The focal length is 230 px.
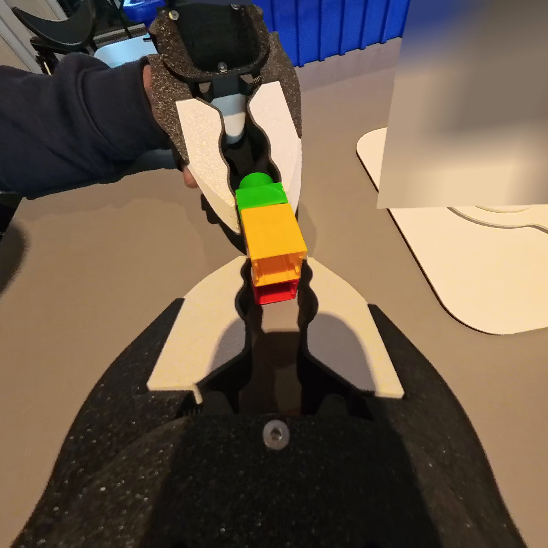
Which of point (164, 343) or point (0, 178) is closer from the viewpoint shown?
point (164, 343)

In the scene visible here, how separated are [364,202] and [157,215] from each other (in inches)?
8.25

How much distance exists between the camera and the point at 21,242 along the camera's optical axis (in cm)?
25.2

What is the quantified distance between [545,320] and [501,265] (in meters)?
0.04

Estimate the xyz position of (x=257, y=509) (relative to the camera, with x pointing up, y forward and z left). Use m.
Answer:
(-0.041, 0.040, 0.003)

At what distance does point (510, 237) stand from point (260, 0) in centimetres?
38.0

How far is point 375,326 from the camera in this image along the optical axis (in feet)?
0.28

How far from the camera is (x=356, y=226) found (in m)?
0.20

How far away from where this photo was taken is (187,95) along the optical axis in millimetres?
152

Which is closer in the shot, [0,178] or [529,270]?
[529,270]

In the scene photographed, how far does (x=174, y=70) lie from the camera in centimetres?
14.7

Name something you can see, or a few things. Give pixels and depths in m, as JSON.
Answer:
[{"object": "yellow block", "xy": [273, 233], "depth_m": 0.131}, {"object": "red block", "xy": [275, 292], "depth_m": 0.160}]

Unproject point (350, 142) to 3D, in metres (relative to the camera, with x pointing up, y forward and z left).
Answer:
(0.146, 0.256, -0.085)

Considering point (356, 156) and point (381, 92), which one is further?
point (381, 92)

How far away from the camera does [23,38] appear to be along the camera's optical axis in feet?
6.77

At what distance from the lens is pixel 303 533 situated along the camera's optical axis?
3.8 centimetres

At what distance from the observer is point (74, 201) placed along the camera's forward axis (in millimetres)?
274

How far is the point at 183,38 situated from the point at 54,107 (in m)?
0.17
